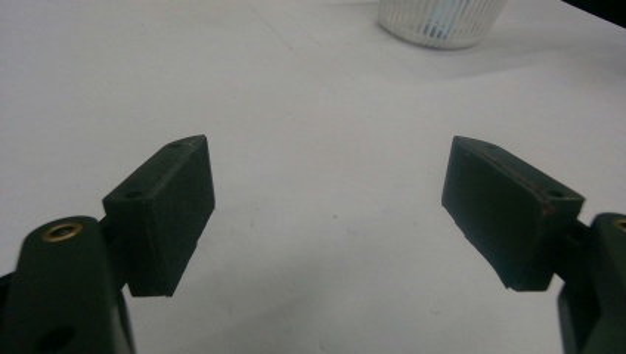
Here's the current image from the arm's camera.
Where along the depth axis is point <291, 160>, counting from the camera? 0.188 m.
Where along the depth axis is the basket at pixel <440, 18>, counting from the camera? 0.300 m.
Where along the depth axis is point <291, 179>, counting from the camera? 0.178 m.
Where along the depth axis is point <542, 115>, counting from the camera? 0.270 m.
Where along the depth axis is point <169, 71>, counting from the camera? 0.230 m.
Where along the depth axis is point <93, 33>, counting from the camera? 0.251 m.
